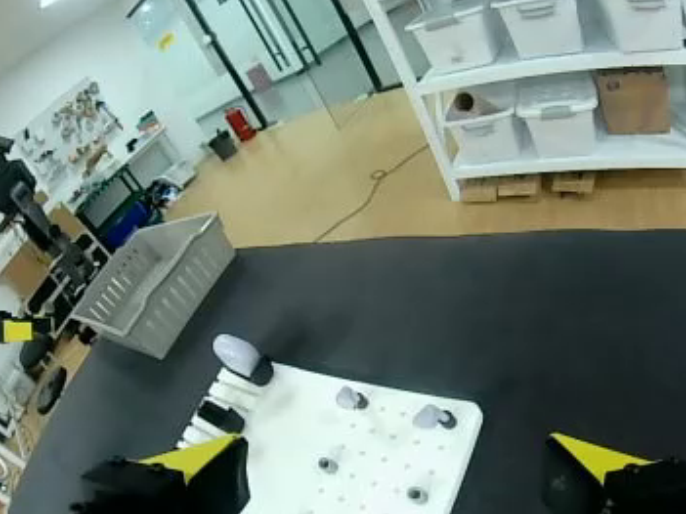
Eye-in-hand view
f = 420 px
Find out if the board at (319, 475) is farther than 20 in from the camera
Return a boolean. false
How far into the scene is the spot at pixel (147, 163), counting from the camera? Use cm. 453.0 cm
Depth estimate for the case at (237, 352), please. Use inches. 14.5 in
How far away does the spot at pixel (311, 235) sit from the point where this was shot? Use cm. 224.2 cm
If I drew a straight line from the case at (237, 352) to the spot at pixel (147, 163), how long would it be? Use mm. 4909 mm
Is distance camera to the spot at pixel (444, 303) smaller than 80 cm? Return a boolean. true
